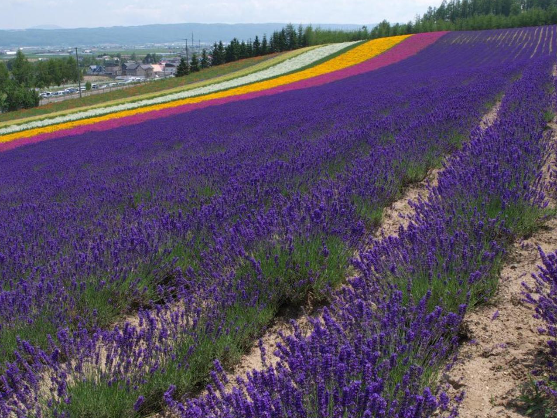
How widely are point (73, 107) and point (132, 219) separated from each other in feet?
101

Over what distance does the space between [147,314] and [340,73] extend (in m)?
28.4

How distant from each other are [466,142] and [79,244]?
501cm

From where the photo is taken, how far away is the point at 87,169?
378 inches

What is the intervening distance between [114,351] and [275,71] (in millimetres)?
37357

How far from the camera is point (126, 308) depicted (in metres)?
3.91

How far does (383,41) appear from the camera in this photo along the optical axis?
48501mm

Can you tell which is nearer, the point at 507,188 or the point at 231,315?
the point at 231,315

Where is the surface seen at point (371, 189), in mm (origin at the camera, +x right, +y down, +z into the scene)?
(877, -175, 4831)

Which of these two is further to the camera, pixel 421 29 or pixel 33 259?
pixel 421 29

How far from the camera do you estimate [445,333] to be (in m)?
2.81

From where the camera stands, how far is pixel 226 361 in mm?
3013

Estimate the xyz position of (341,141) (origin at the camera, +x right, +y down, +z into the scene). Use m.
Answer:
(0.87, -0.93, 7.17)

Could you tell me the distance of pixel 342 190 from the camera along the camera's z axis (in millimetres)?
4992

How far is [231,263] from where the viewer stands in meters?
3.83

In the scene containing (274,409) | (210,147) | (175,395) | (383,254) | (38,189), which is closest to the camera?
(274,409)

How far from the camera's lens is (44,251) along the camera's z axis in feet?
14.4

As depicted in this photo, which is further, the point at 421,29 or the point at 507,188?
the point at 421,29

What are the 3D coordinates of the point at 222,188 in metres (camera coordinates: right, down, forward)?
(-0.64, -0.22, 5.75)

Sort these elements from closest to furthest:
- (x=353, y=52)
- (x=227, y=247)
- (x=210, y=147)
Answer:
(x=227, y=247), (x=210, y=147), (x=353, y=52)

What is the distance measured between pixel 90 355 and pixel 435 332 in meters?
1.85

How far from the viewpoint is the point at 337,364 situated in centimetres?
197

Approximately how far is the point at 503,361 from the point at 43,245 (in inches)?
151
